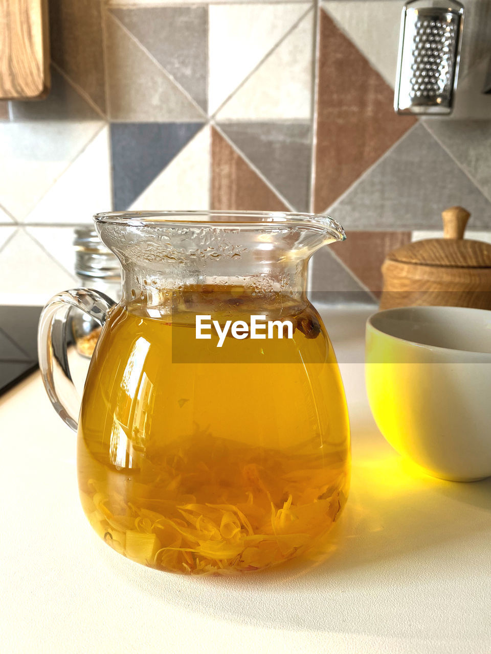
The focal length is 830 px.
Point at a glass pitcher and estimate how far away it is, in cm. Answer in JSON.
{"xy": [207, 392], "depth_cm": 34.0}
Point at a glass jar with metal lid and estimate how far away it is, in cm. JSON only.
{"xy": [92, 277], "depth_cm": 66.5}
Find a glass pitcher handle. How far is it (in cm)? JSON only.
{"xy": [58, 346], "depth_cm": 40.9}
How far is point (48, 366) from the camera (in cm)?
41.1
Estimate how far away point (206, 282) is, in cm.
35.9
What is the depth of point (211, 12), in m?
0.778
